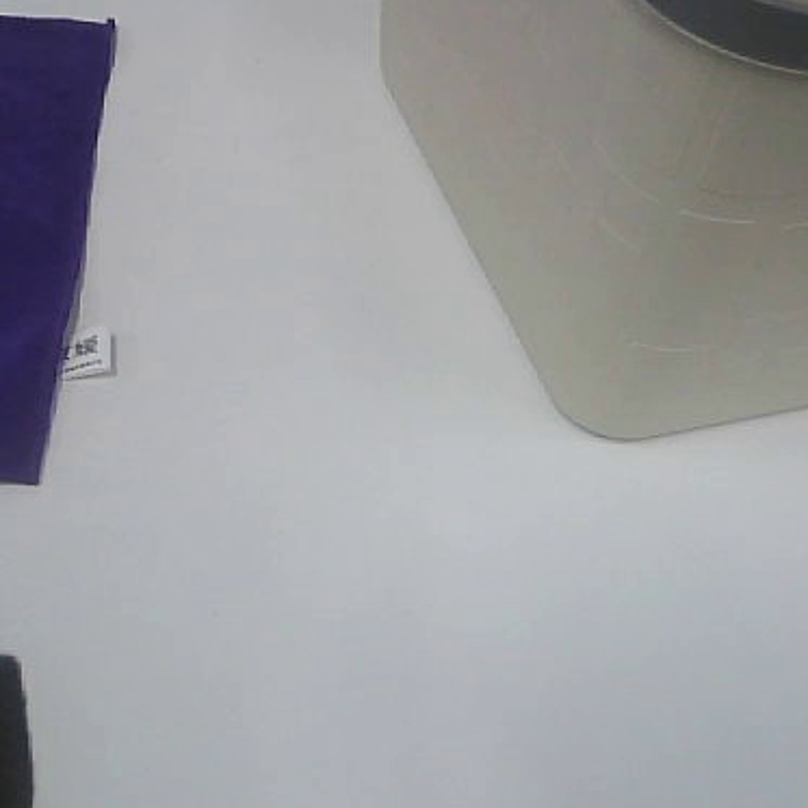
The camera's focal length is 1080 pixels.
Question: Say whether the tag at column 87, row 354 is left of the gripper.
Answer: yes

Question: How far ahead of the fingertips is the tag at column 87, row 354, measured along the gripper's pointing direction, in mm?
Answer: 341 millimeters

